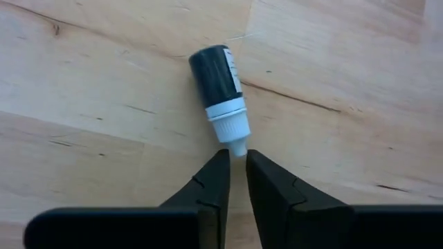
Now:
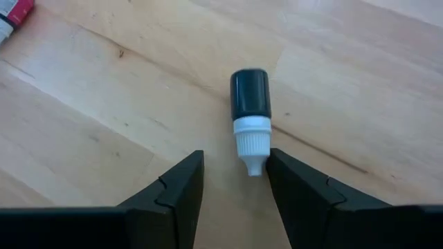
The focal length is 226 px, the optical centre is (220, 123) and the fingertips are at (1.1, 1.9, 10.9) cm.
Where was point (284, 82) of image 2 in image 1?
[259, 39]
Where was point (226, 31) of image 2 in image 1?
out of view
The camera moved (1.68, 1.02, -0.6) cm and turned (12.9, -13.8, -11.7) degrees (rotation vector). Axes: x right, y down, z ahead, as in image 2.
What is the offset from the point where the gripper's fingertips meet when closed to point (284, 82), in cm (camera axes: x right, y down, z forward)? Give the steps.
Match in image 1: (259, 39)
Lens distortion: small
Corrected for the turn = (259, 39) rotated by (-12.9, 13.8, 11.7) degrees = (327, 104)
Disparity in x = 327 - 284 = 43 px
Pixels from centre = 327 - 220 = 107 px
Depth = (focal length * move right - pixels from centre * move ahead) / disparity = (226 * 1.68 - 107 * (-0.6)) / 43 = (379.68 - (-64.2)) / 43 = 443.88 / 43 = 10.3 cm
Right of the camera = (x - centre x) * depth / focal length = (284 - 220) * 10.3 / 226 = 2.9 cm
Down from the camera = (y - centre y) * depth / focal length = (82 - 123) * 10.3 / 226 = -1.9 cm
From the fingertips = (right, down, depth) - fingertips = (2.9, -1.9, 10.3) - (1.1, 1.9, 10.9) = (1.8, -3.8, -0.6) cm
Between the fingers? no
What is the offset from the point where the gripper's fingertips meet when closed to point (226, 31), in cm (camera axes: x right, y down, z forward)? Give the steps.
Match in image 1: out of view, so can't triangulate
Depth ~ 10.9 cm
Right of the camera = (x - centre x) * depth / focal length = (226 - 220) * 10.9 / 226 = 0.3 cm
Down from the camera = (y - centre y) * depth / focal length = (31 - 123) * 10.9 / 226 = -4.4 cm
From the fingertips = (right, down, depth) - fingertips = (0.3, -4.4, 10.9) - (1.1, 1.9, 10.9) = (-0.8, -6.3, 0.0) cm
Between the fingers? no
